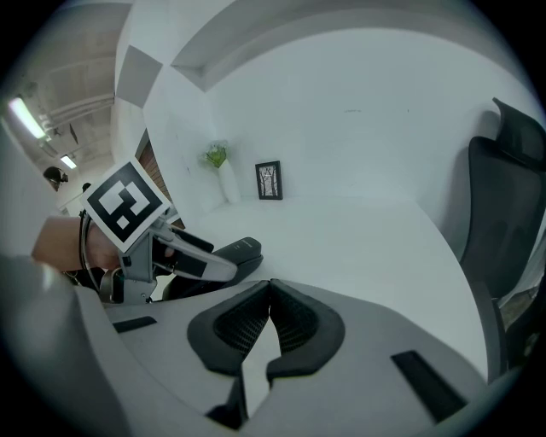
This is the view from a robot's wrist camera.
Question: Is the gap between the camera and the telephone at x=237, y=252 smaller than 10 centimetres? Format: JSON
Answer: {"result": false}

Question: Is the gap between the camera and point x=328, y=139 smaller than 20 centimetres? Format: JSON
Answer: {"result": false}

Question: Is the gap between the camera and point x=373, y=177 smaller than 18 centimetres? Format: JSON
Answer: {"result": false}

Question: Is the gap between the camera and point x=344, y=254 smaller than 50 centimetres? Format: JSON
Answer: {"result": true}

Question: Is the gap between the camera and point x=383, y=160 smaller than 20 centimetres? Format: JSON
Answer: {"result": false}

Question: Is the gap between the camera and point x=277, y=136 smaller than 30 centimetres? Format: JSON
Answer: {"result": false}

